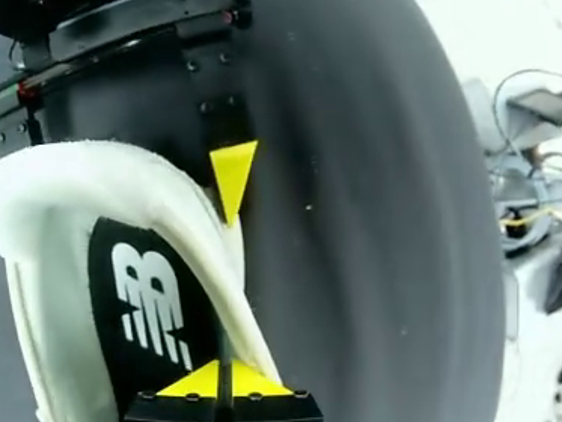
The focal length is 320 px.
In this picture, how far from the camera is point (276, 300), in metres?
Approx. 0.170 m.

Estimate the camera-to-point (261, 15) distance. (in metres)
Approx. 0.177 m.

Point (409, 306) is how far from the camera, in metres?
Approx. 0.182 m.

